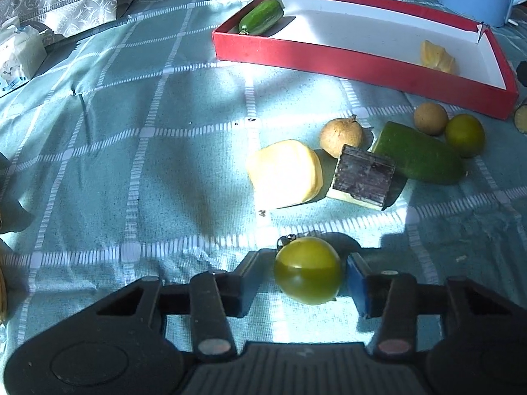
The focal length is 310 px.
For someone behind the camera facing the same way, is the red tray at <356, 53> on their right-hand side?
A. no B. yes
B

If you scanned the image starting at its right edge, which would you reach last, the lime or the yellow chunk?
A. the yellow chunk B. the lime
A

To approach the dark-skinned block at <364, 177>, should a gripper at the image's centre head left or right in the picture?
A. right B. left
A

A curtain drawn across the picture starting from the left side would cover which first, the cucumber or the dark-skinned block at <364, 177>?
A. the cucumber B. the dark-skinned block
A

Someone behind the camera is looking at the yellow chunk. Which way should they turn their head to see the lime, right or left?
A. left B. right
B

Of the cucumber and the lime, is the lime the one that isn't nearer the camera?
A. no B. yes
A

